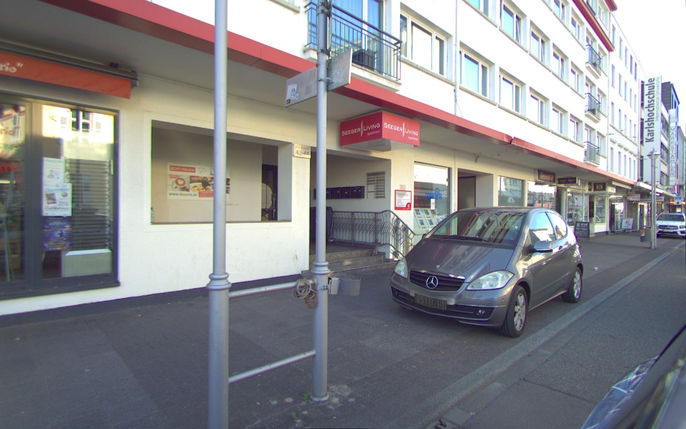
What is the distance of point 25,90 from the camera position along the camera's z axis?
4320mm

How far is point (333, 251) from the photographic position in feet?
27.7

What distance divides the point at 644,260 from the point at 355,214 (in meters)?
9.38

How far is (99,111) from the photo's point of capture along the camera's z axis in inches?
192

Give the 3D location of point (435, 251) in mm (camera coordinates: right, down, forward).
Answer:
(1349, 552, 4954)

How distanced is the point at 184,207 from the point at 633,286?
376 inches

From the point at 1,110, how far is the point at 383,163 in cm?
973

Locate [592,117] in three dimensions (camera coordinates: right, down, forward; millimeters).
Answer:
(15719, -5541, 21945)

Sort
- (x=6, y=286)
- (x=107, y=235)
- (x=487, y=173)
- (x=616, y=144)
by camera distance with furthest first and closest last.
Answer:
(x=616, y=144)
(x=487, y=173)
(x=107, y=235)
(x=6, y=286)

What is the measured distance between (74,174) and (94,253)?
3.53 ft

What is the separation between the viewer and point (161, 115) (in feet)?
17.7

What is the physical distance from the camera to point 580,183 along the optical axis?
65.2 ft

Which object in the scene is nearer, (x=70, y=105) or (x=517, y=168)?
(x=70, y=105)

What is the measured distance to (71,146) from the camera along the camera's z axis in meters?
4.78

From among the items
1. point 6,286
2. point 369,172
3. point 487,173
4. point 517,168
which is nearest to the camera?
point 6,286

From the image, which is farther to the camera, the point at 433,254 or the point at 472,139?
the point at 472,139

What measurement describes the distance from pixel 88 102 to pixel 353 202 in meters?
6.64

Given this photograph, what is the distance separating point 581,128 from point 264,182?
20.9 meters

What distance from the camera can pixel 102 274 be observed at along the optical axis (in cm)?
490

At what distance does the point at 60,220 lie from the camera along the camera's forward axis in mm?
4662

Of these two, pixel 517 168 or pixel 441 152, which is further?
pixel 517 168

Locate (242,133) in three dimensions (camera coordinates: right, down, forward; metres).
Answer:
(-1.73, -1.32, 6.37)

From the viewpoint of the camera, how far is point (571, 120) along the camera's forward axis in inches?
753
